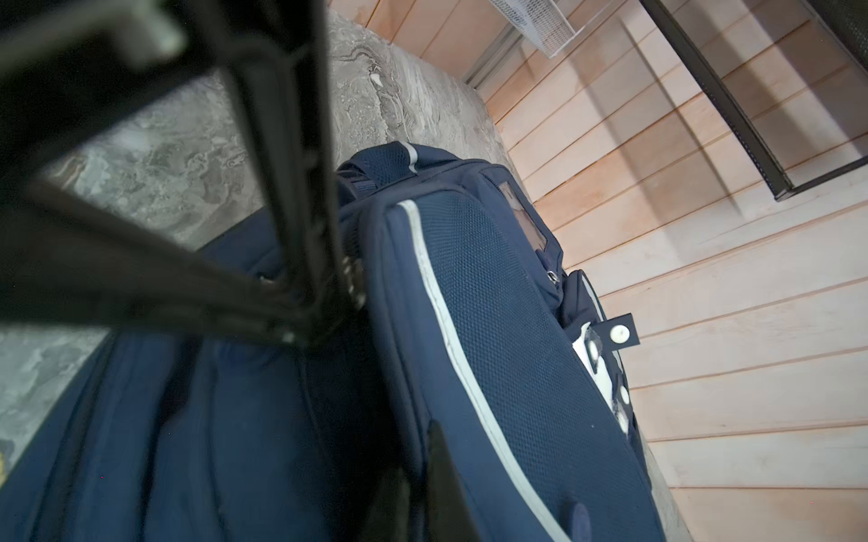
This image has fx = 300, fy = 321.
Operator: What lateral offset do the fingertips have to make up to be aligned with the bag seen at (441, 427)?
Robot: Right by 0.9 cm.
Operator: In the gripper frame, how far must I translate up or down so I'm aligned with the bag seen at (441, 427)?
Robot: Up by 0.9 cm.
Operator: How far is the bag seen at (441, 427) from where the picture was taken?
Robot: 8.8 cm.
